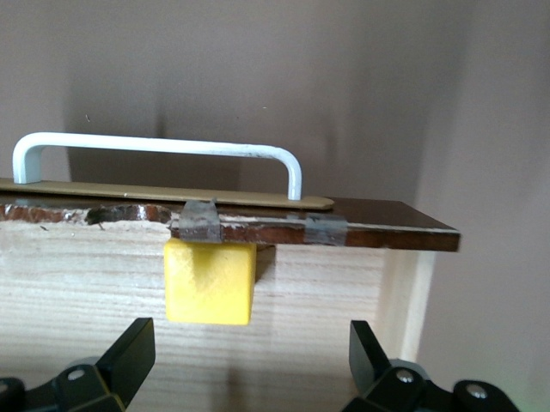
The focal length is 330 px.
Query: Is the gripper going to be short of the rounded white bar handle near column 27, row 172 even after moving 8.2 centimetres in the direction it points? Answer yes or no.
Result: no
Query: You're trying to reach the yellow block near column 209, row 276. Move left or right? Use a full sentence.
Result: Relative to the end effector, the yellow block near column 209, row 276 falls on the left.
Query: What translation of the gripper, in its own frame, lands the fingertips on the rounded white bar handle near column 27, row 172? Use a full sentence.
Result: Move the gripper 13.8 centimetres to the left, 7.6 centimetres up and 4.3 centimetres forward.
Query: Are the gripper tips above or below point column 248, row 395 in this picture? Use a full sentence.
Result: In the picture, the gripper tips are above point column 248, row 395.
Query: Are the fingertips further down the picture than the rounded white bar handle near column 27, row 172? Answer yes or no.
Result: Yes.
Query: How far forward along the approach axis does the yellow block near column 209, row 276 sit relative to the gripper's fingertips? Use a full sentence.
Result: Along where the gripper points, the separation between its tips and the yellow block near column 209, row 276 is 2.7 centimetres.
